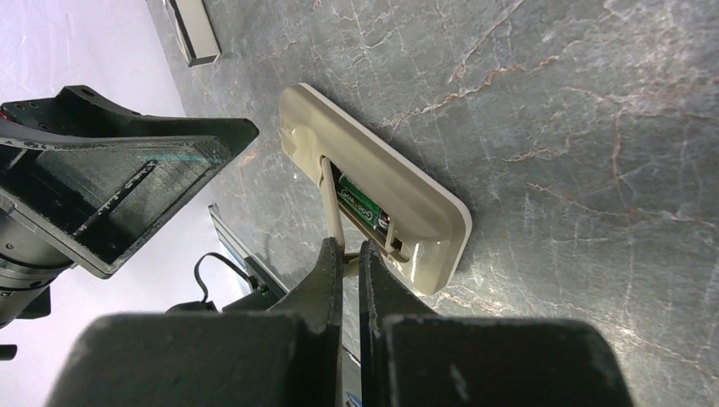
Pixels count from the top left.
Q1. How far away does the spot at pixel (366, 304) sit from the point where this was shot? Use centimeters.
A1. Approximately 8.3 centimeters.

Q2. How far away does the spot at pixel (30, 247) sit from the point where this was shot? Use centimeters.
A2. Approximately 19.7 centimeters.

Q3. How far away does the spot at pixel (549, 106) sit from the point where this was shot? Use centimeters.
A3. Approximately 10.2 centimeters.

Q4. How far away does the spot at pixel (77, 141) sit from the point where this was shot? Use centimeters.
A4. Approximately 16.4 centimeters.

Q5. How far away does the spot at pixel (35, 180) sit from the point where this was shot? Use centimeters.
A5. Approximately 16.7 centimeters.

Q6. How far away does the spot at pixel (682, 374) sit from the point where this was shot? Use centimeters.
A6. Approximately 9.9 centimeters.

